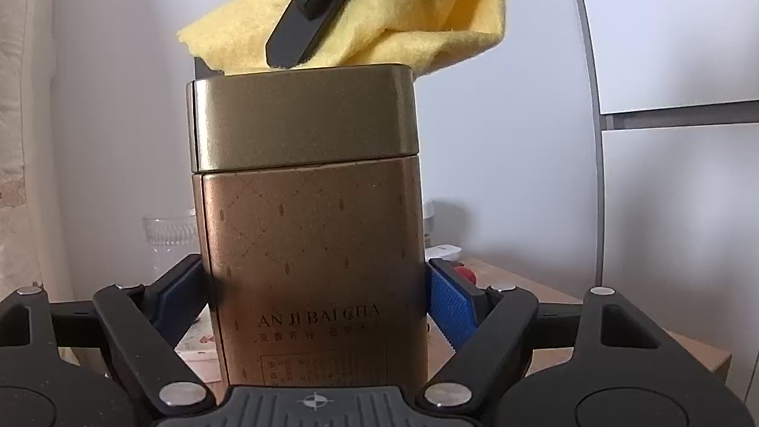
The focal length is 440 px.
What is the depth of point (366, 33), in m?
0.152
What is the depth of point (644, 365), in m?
0.055
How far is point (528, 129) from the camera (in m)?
0.614
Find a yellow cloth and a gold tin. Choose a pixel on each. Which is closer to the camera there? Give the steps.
Yellow cloth: at (424, 8), depth ≈ 15.1 cm
Gold tin: at (304, 160), depth ≈ 12.1 cm
Compare the depths: 12.1 < 15.1
Closer to the camera: gold tin
